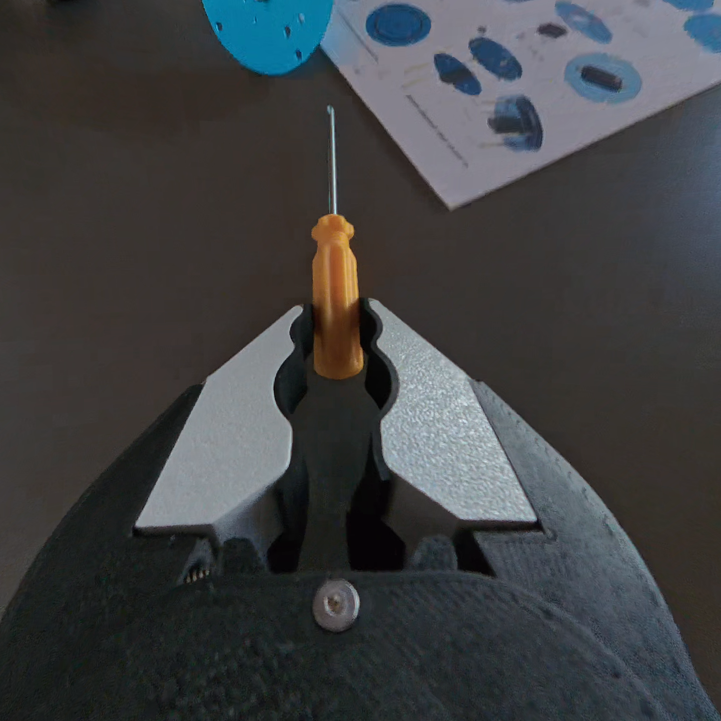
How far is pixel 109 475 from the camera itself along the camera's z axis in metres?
0.070

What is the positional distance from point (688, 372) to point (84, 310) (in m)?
0.256

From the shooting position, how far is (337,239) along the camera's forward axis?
0.149 metres

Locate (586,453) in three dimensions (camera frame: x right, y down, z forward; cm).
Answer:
(8.4, 3.4, 15.2)

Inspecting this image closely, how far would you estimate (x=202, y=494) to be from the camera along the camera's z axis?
68 mm

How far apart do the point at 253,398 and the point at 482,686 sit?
0.064 metres

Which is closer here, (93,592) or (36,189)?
(93,592)

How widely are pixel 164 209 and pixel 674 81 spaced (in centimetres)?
28.1

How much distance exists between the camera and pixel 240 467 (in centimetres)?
7.3

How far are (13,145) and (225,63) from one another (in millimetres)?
125

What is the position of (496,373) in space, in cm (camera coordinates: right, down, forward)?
(5.5, 0.5, 16.1)

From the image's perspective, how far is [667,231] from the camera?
182 mm

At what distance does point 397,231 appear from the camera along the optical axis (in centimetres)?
18.0

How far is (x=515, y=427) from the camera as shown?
8.4 centimetres

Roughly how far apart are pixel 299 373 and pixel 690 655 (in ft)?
0.501

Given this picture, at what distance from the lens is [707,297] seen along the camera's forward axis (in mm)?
172

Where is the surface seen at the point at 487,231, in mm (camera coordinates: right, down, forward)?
(59, -61, 181)

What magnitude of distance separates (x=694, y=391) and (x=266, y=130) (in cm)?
23.1

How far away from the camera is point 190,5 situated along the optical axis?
0.745 ft

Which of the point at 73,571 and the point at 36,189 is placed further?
the point at 36,189
